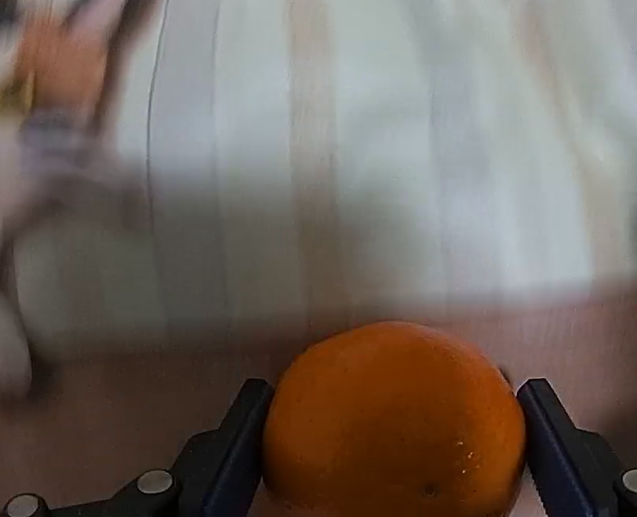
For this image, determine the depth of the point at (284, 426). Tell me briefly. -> It's roughly 95 mm from the lens.
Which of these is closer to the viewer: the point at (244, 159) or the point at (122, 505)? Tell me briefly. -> It's the point at (122, 505).
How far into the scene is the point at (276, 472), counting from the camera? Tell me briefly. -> The point at (276, 472) sits about 94 mm away.
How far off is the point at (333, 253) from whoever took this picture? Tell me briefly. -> Close to 117 mm.
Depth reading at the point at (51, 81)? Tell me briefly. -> It's 106 mm away.
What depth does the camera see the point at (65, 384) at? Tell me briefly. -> I'd say 115 mm.
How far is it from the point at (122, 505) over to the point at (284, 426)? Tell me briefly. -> It comes to 37 mm.
